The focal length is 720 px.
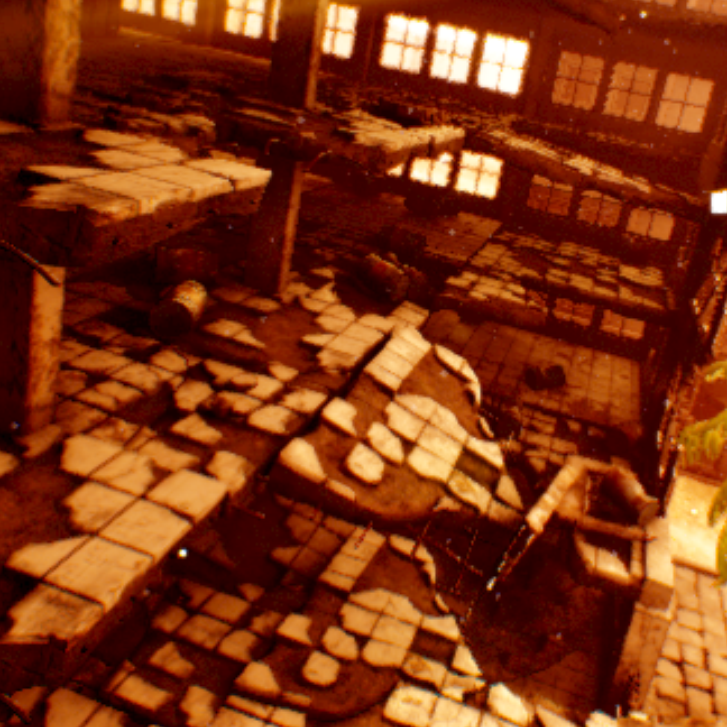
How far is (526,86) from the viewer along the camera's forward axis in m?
18.4

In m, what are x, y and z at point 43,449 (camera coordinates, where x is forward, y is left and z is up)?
(7.36, 2.89, -0.72)

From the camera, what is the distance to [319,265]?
13606 mm

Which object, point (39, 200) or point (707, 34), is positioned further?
point (707, 34)

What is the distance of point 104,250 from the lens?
438 centimetres

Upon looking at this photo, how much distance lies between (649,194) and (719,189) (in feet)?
5.90

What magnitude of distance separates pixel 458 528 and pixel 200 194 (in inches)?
203

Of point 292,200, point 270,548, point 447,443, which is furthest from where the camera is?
point 270,548

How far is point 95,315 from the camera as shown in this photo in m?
10.1

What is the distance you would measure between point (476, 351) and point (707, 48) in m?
9.55

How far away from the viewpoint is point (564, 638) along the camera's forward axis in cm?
1434

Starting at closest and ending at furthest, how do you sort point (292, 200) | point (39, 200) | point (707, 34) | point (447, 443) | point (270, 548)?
1. point (39, 200)
2. point (447, 443)
3. point (292, 200)
4. point (270, 548)
5. point (707, 34)

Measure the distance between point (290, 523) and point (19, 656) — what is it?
720 centimetres

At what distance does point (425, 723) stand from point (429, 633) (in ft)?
5.58

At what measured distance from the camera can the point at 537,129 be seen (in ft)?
53.9

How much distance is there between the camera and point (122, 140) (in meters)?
6.08

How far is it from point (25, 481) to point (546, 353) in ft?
48.4

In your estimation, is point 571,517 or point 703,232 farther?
point 703,232

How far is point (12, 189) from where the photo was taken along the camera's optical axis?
4685 mm

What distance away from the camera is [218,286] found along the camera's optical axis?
11852 millimetres

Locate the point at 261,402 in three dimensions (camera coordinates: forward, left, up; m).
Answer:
(8.77, 1.12, -0.39)

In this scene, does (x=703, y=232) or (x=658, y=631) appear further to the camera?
(x=703, y=232)

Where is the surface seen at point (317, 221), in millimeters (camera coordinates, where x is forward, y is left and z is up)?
(16495, 990, 3345)
